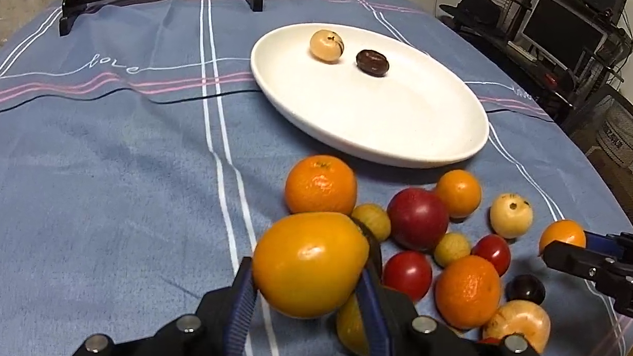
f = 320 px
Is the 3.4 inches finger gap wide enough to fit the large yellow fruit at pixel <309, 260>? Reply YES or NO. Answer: YES
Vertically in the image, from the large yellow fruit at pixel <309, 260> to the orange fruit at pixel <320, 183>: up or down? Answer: up
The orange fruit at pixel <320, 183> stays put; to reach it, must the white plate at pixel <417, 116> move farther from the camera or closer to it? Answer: closer
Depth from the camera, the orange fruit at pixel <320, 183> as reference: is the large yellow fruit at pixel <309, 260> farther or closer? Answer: closer
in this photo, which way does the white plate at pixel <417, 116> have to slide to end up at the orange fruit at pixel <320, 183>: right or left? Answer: left
